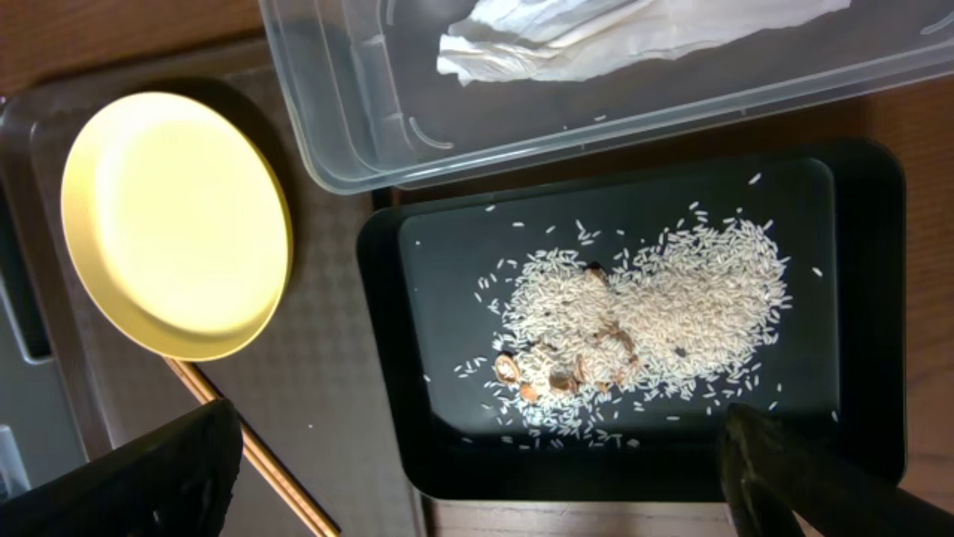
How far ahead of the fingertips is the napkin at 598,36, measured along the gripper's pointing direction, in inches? Approx. 7.8 inches.
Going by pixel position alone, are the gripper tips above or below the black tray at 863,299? In the photo, the gripper tips are below the black tray at 863,299.
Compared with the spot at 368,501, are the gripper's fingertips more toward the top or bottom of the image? The gripper's fingertips are closer to the top edge than the spot at 368,501.
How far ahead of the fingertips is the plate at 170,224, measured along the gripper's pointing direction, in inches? Approx. 10.1 inches.
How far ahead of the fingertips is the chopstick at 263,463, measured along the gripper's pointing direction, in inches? Approx. 8.1 inches.
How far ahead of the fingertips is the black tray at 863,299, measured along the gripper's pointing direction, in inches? Approx. 6.0 inches.
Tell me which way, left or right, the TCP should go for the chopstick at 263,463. Left, no doubt.
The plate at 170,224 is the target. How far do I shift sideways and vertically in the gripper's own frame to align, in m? The in-plane displacement from the gripper axis to the plate at 170,224 amounts to 0.221 meters to the left and 0.046 meters down.
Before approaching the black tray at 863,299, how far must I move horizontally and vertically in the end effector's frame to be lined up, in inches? You'd move 8.1 inches to the right and 1.9 inches down.
